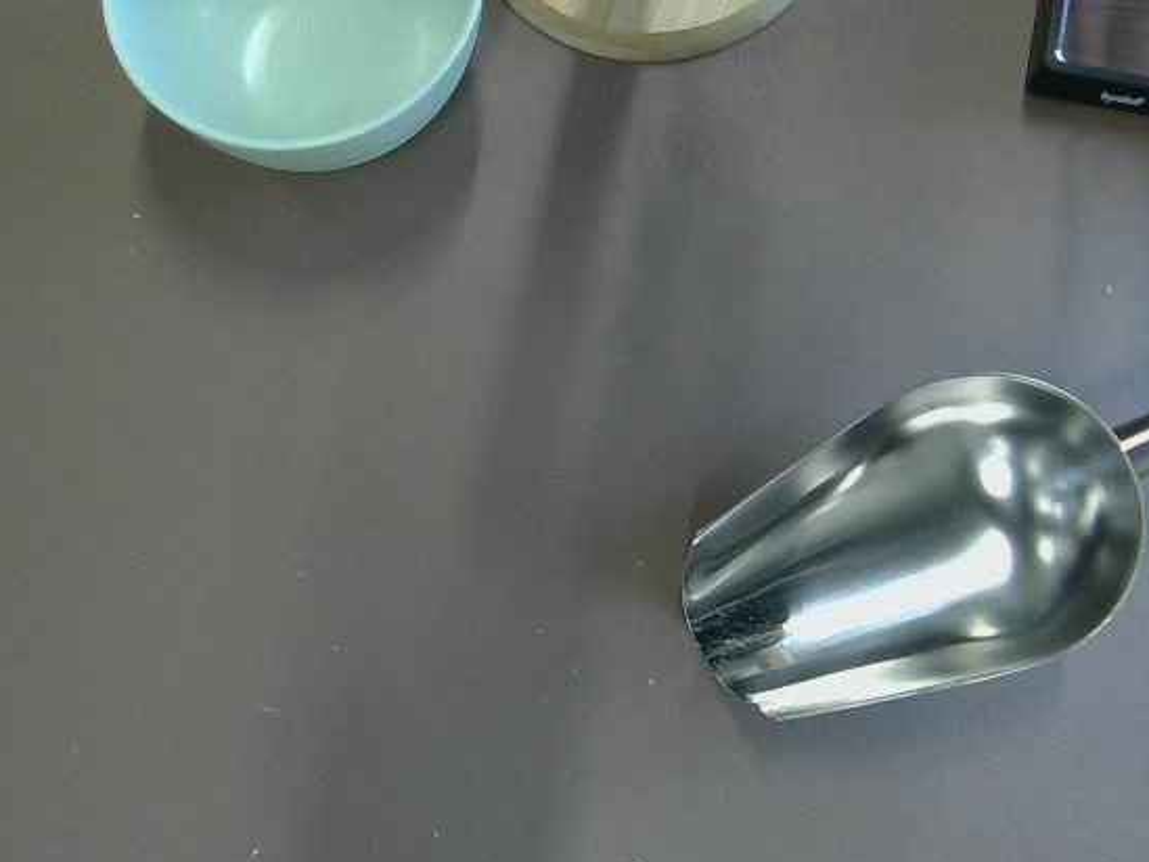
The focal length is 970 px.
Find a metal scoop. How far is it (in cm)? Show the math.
Pixel: (924, 545)
Edges: (681, 591), (1141, 492)
Span in the image = sqrt((1141 - 681)^2 + (591 - 492)^2) = 471 px
Real span: about 15.4 cm
Depth = focal length * real span / span in the image = 970 * 15.4 / 471 = 31.7 cm
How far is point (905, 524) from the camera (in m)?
0.327
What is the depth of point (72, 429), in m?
0.370
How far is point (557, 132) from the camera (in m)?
0.381
